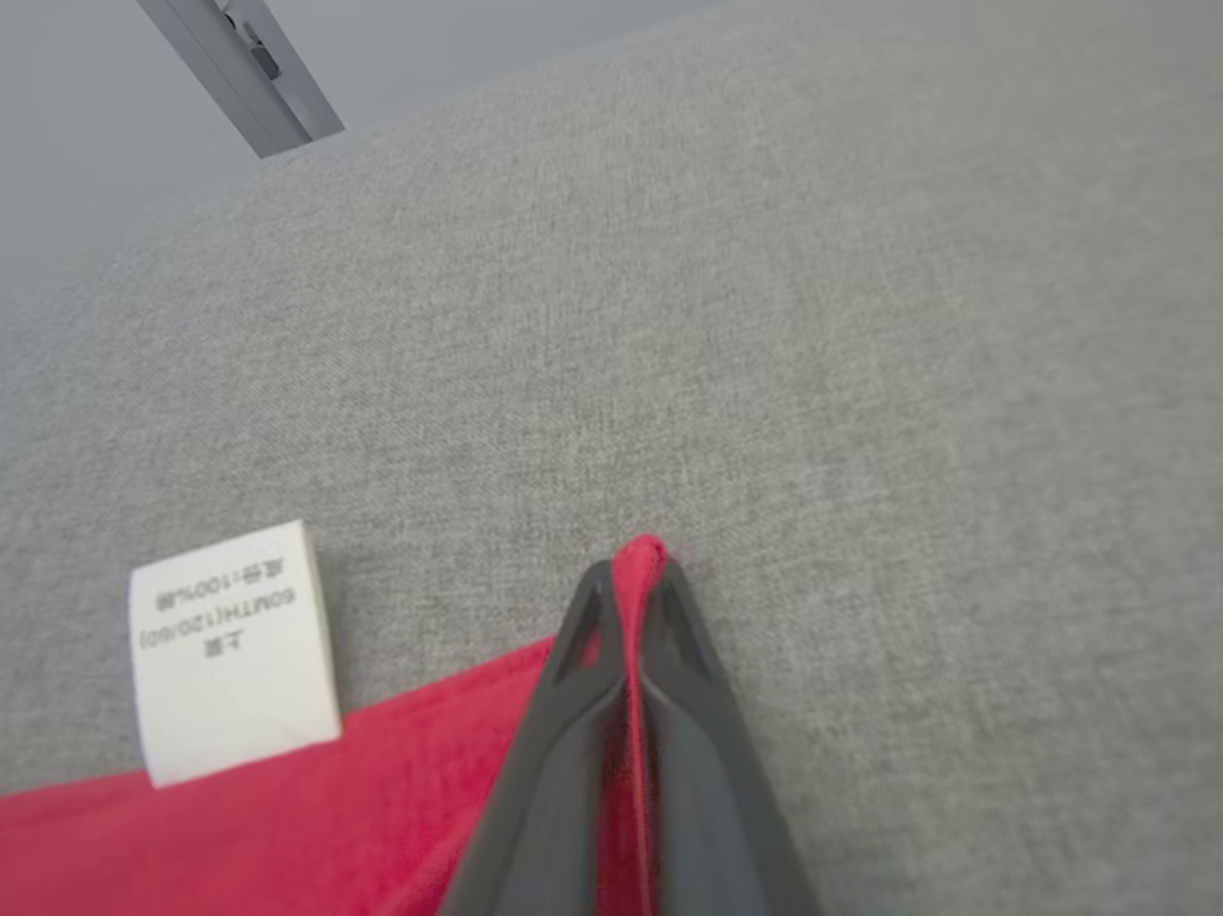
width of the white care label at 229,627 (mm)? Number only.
27
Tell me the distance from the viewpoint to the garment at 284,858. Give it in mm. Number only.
84
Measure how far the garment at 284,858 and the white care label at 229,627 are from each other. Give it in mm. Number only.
31
